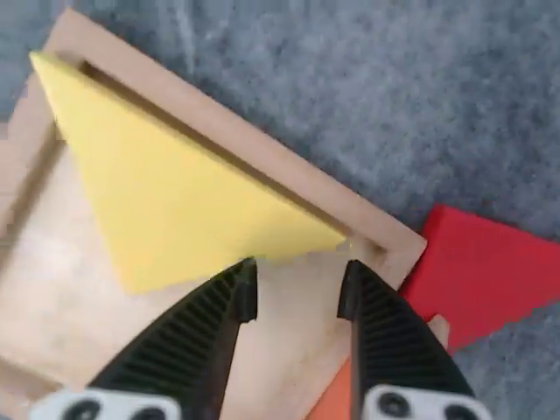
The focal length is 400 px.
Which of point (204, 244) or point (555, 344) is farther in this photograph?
point (555, 344)

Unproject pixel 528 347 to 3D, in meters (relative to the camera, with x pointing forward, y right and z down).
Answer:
(0.149, 0.095, 0.053)

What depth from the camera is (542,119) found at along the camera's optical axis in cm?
12.9

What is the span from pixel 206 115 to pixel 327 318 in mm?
78

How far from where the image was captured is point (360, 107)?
124 millimetres

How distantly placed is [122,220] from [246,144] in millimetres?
43

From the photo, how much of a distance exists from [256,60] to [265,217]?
0.047 m

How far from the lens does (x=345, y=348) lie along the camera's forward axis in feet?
0.437

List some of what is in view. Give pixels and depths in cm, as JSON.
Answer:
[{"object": "yellow triangle", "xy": [167, 197], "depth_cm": 11.6}]

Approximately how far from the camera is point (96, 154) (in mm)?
110

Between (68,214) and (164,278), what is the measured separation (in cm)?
3.5

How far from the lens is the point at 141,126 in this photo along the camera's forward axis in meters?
0.107

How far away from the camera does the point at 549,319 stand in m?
0.147

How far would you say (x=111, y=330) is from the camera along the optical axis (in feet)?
0.432

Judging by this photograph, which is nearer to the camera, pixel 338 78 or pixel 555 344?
pixel 338 78

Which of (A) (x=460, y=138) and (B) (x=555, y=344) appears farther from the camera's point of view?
(B) (x=555, y=344)

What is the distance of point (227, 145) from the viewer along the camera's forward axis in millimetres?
115

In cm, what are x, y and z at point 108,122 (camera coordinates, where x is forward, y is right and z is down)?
(10.6, -4.4, -2.2)
